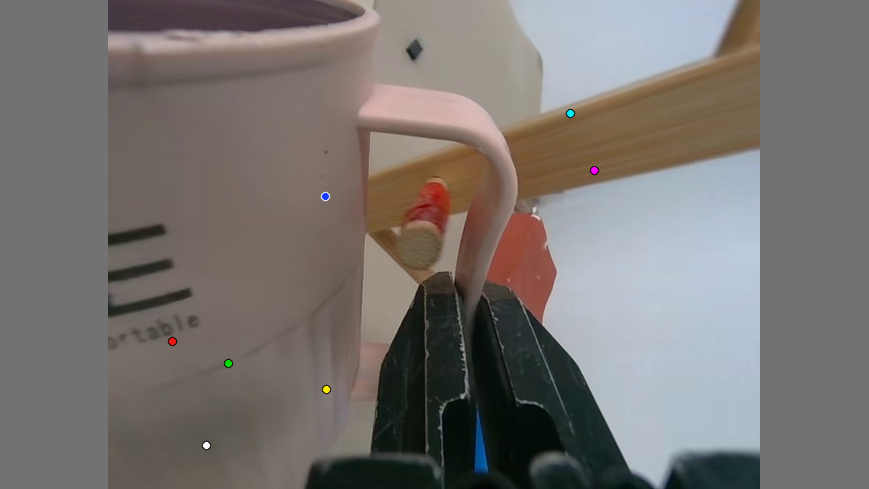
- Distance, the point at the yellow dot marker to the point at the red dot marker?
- My estimate is 4.3 centimetres.
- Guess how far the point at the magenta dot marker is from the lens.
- About 11.2 centimetres from the camera.
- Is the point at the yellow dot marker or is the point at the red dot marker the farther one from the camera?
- The point at the yellow dot marker, it's more distant.
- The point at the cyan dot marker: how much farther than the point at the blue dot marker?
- 3.4 centimetres more distance.
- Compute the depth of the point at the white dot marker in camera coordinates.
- Roughly 8.5 centimetres from the viewpoint.
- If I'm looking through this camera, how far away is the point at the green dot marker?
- Roughly 7.5 centimetres.
